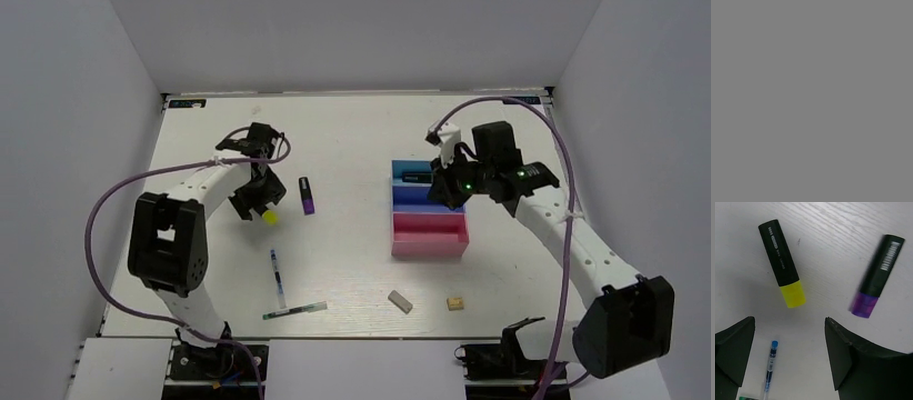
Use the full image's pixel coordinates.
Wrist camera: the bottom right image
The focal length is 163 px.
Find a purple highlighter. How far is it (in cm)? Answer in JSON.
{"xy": [877, 276], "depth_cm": 19.7}
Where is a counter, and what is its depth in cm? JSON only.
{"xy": [716, 251], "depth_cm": 20.1}
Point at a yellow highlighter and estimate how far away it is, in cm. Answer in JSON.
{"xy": [783, 270], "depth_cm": 19.4}
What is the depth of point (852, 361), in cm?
7.7
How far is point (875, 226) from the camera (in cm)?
18.8
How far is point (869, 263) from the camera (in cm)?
20.5
